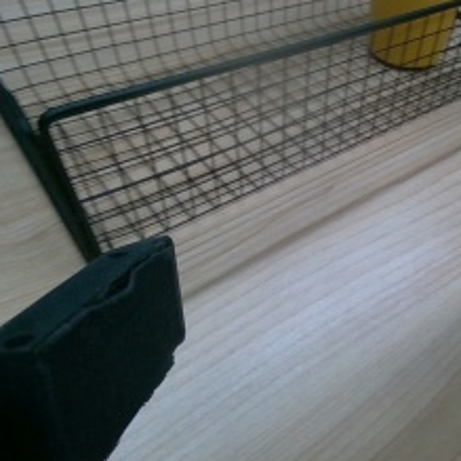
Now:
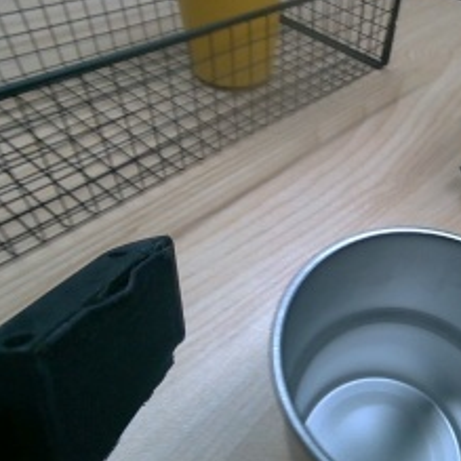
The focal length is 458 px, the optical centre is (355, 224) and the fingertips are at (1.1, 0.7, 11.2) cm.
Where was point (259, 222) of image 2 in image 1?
[440, 196]
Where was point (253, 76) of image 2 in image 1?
[424, 63]
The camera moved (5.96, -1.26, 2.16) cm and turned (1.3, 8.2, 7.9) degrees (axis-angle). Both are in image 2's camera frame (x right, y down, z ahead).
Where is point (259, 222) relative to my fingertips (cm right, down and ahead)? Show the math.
Same point in image 1: (440, 196)
Lens distortion: small
Corrected for the turn = (440, 196) rotated by (-1.3, -8.2, -7.9) degrees = (370, 200)
Parallax in x = 370 − 259 = 111 px
Pixels from centre = 370 − 355 = 15 px
Depth = (focal length × move right − pixels from centre × move ahead) ÷ parallax = (458 × 5.96 − 15 × 2.16) ÷ 111 = (2729.68 − 32.4) ÷ 111 = 2697.28 ÷ 111 = 24.3 cm
Right of the camera = (x − centre x) × depth ÷ focal length = (259 − 355) × 24.3 ÷ 458 = -5.1 cm
Down from the camera = (y − centre y) × depth ÷ focal length = (222 − 224) × 24.3 ÷ 458 = -0.1 cm
Offset = (right, down, depth) − fingertips = (-5.1, -0.1, 24.3) − (1.1, 0.7, 11.2) = (-6.2, -0.8, 13.1) cm
Would the fingertips close on that exact spot? no
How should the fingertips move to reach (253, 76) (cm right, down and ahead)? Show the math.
Same point in image 1: (424, 63)
Lens distortion: small
Corrected for the turn = (424, 63) rotated by (-1.3, -8.2, -7.9) degrees = (336, 72)
Parallax in x = 336 − 253 = 83 px
Pixels from centre = 336 − 355 = -19 px
Depth = (focal length × move right − pixels from centre × move ahead) ÷ parallax = (458 × 5.96 − (-19) × 2.16) ÷ 83 = (2729.68 − (-41.04)) ÷ 83 = 2770.72 ÷ 83 = 33.4 cm
Right of the camera = (x − centre x) × depth ÷ focal length = (253 − 355) × 33.4 ÷ 458 = -7.4 cm
Down from the camera = (y − centre y) × depth ÷ focal length = (76 − 224) × 33.4 ÷ 458 = -10.8 cm
Offset = (right, down, depth) − fingertips = (-7.4, -10.8, 33.4) − (1.1, 0.7, 11.2) = (-8.5, -11.5, 22.2) cm
Would the fingertips close on that exact spot? no
